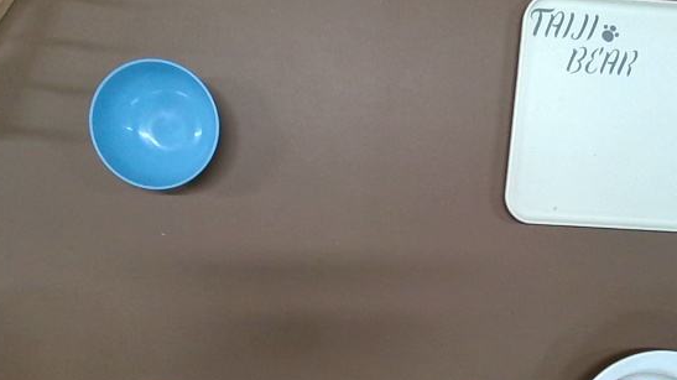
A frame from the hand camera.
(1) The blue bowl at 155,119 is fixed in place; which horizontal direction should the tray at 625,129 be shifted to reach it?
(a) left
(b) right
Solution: a
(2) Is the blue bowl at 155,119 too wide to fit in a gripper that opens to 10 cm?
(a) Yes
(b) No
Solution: a
